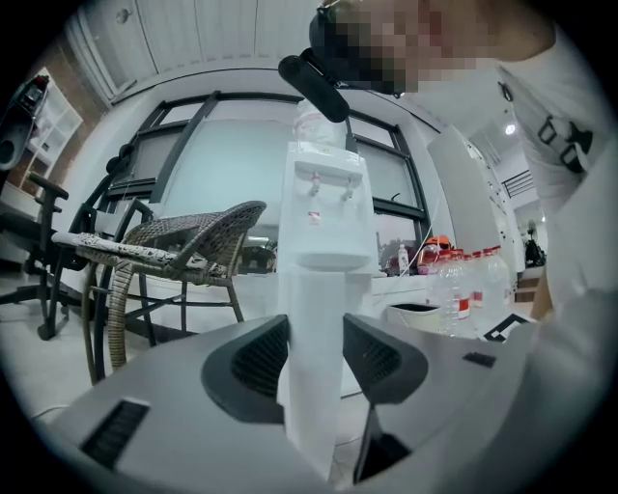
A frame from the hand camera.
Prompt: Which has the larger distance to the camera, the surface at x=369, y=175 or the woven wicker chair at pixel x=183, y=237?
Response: surface at x=369, y=175

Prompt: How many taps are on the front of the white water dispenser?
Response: There are two taps on the front of the dispenser.

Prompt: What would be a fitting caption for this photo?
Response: A gripper's black-padded jaws point toward a white water dispenser in a bright room, with a wicker chair on one side and a person on the other.

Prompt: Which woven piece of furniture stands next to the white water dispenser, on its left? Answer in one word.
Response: Chair

